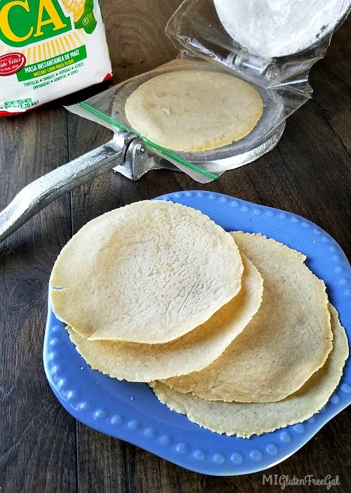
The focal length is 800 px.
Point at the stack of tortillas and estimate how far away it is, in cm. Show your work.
Location: (201, 316)
Edges: (62, 251), (338, 381)
Span in the image = √((338 − 62)² + (381 − 251)²) = 305 px
True span ≈ 23.0 cm
Depth = focal length × true span / span in the image = 800 × 23.0 / 305 = 60.3 cm
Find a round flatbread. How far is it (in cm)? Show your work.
Location: (265, 411)
Edges: (191, 421), (340, 376)
Span in the image = √((340 − 191)² + (421 − 376)²) = 156 px
True span ≈ 11.2 cm
Depth = focal length × true span / span in the image = 800 × 11.2 / 156 = 57.4 cm
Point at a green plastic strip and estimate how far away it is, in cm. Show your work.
Location: (147, 141)
Edges: (77, 103), (215, 179)
Span in the image = √((215 − 77)² + (179 − 103)²) = 158 px
True span ≈ 15.7 cm
Depth = focal length × true span / span in the image = 800 × 15.7 / 158 = 79.5 cm
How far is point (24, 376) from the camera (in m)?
0.626
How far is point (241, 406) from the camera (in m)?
0.574
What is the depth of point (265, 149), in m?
0.830
